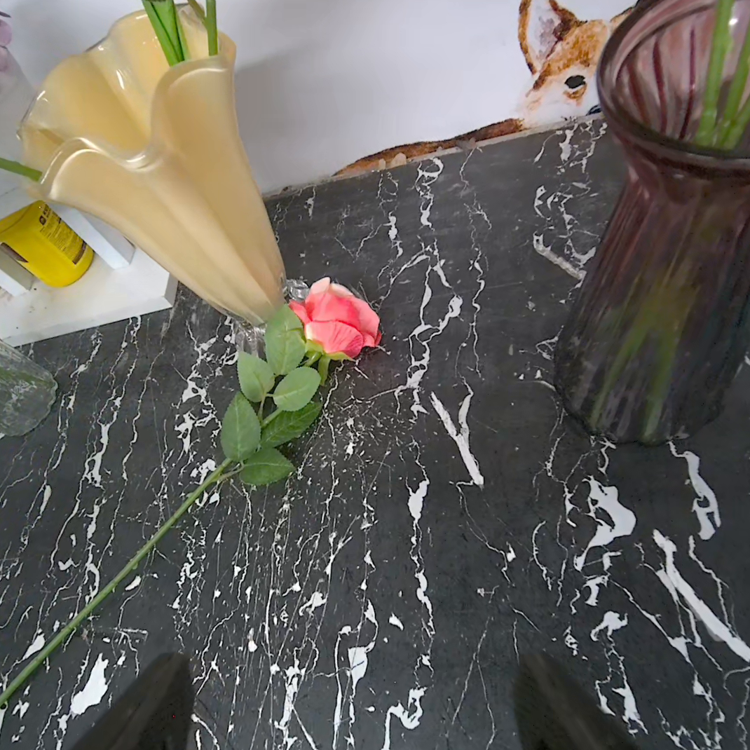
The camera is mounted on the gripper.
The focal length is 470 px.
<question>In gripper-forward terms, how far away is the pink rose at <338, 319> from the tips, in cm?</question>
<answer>Around 31.5 centimeters forward.</answer>
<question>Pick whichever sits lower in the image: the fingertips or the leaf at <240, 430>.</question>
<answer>The fingertips are lower in the image.</answer>
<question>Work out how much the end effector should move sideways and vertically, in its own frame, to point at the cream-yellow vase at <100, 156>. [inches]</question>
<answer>Aligning the claw with the cream-yellow vase at <100, 156> in the gripper's frame takes 5.5 inches to the left and 3.4 inches up.</answer>
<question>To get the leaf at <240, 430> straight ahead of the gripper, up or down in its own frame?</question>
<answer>In gripper coordinates, pointing straight at the leaf at <240, 430> requires the gripper to move down.</answer>
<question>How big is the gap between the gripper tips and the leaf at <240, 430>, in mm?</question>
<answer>My estimate: 318 millimeters.</answer>
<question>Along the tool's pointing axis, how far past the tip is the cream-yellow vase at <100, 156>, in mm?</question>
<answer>Approx. 214 millimeters.</answer>
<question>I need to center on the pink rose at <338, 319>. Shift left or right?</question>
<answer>The answer is left.</answer>
